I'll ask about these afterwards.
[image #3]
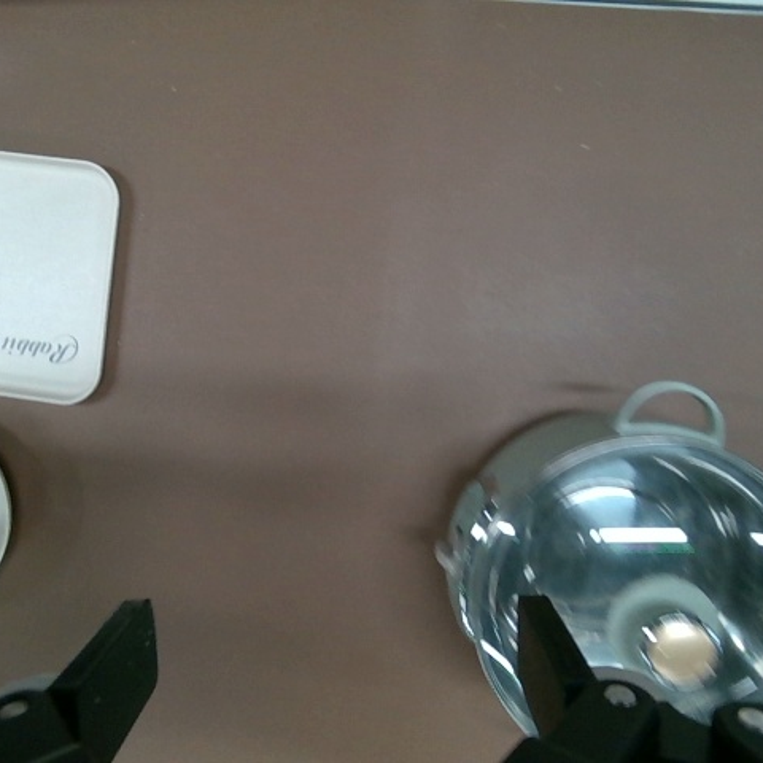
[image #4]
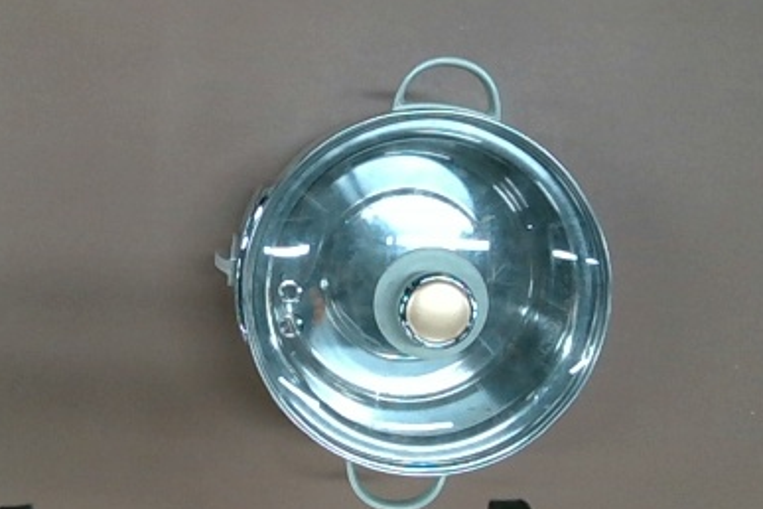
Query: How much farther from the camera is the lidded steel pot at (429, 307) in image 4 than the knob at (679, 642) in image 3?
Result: 8 cm.
